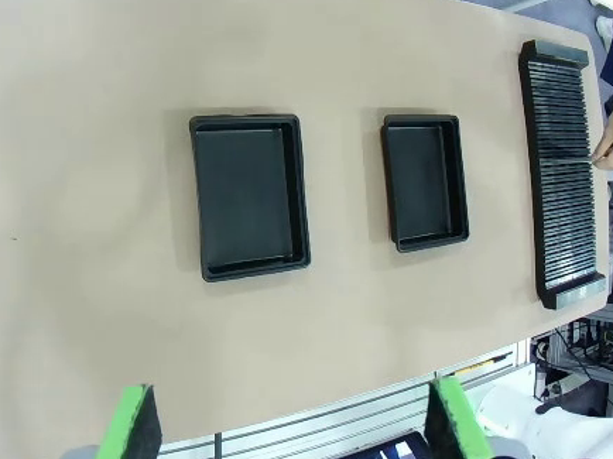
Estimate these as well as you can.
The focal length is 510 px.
The distance between the lens and pixel (394, 132) is 715 mm.
The distance from the camera to pixel (487, 115) comes out to 798 mm.
The estimated depth of pixel (281, 455) from the camera is 813 mm.
In terms of distance to the camera, between pixel (178, 216) and pixel (517, 415) the larger belongs to pixel (517, 415).
The camera is separated from pixel (540, 322) by 883 mm.
Pixel (263, 222) sits 632 mm from the camera.
The actual distance between pixel (487, 115) and pixel (263, 222) is close to 433 mm.
